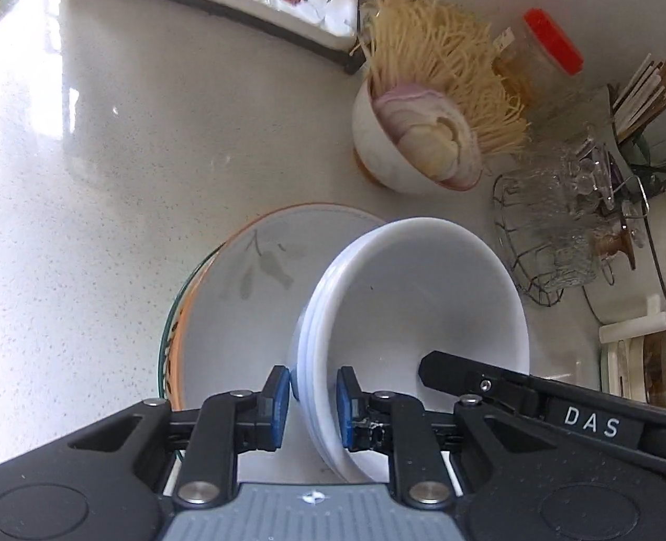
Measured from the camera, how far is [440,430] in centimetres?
9.4

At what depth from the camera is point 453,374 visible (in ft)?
0.564

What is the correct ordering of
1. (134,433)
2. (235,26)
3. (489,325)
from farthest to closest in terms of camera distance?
(235,26)
(489,325)
(134,433)

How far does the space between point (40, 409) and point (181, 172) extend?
165 mm

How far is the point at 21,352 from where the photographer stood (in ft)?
0.501

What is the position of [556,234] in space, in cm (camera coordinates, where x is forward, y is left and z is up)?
(34.7, -22.4, 3.8)

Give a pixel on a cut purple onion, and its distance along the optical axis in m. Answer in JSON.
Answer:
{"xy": [413, 134], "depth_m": 0.243}

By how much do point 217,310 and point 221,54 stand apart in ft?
0.718

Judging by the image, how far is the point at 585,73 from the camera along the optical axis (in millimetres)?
422

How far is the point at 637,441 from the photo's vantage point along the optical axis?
3.49 inches

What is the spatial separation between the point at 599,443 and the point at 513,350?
0.079 metres

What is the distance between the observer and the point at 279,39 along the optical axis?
1.040ft

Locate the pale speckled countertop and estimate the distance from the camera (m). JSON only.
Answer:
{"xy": [55, 208], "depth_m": 0.183}

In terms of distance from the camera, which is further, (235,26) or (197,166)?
(235,26)

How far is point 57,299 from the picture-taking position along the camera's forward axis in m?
0.173

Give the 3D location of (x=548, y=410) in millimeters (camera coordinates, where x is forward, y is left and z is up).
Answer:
(125, -81, -51)

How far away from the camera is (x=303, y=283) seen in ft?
0.754

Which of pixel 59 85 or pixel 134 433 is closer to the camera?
pixel 134 433
